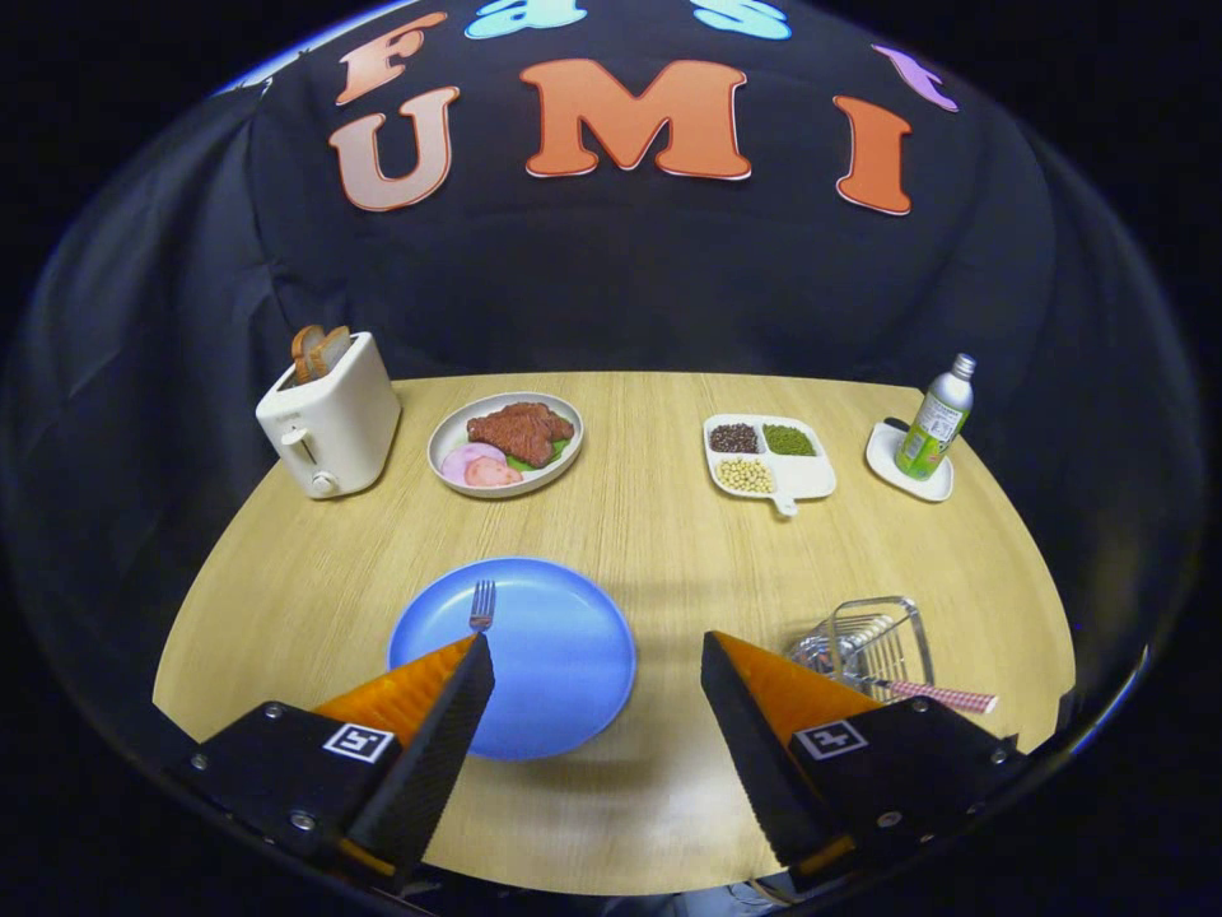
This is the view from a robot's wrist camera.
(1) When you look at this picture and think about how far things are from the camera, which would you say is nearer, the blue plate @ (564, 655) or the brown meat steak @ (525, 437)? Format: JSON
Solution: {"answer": "blue plate"}
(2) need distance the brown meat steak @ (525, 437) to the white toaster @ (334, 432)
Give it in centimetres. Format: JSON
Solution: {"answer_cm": 22.9}
